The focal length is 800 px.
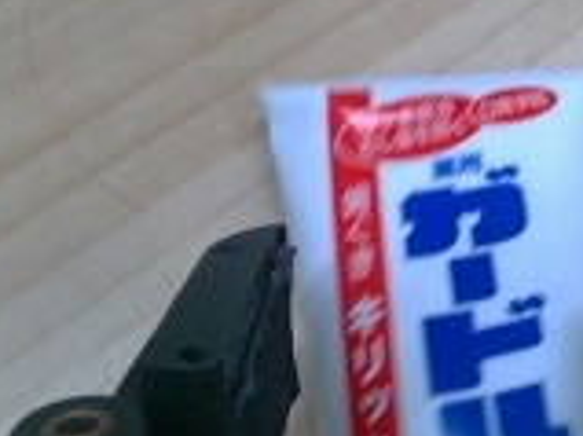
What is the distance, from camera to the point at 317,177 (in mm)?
132

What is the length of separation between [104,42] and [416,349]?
87 mm

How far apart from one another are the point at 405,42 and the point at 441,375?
0.069m

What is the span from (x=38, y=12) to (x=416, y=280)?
0.094 m

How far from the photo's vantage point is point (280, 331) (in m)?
0.093

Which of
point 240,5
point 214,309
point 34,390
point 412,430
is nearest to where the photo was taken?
point 214,309

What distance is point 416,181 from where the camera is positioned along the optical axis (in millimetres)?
125

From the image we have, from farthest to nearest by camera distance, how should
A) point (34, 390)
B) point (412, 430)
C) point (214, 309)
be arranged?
1. point (34, 390)
2. point (412, 430)
3. point (214, 309)

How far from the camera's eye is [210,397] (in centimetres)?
7.1

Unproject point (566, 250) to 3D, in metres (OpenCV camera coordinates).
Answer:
(0.039, 0.005, 0.110)

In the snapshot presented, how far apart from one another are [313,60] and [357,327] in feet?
0.188

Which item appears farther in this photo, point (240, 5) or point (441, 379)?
point (240, 5)

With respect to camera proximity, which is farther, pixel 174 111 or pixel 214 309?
pixel 174 111

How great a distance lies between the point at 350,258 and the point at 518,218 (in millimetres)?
27

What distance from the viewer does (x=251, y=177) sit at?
148 millimetres

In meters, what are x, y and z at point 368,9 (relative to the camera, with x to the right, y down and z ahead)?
(0.015, -0.041, 0.157)

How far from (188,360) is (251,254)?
2.1 cm

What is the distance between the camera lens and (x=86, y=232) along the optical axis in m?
0.147

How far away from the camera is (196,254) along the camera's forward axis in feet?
0.472

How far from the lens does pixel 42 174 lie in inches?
5.95

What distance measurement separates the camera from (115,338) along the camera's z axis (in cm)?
14.0

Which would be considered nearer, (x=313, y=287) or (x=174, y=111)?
(x=313, y=287)

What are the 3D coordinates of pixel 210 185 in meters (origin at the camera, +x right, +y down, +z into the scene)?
(-0.014, -0.006, 0.148)
